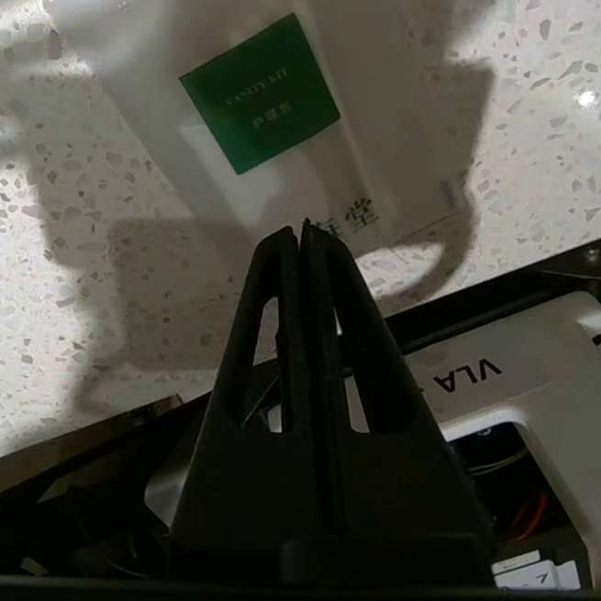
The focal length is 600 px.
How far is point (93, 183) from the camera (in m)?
0.152
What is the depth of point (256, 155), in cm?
14.7
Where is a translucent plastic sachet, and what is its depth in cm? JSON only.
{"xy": [305, 79], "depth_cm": 13.7}
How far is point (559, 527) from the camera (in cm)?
37.7
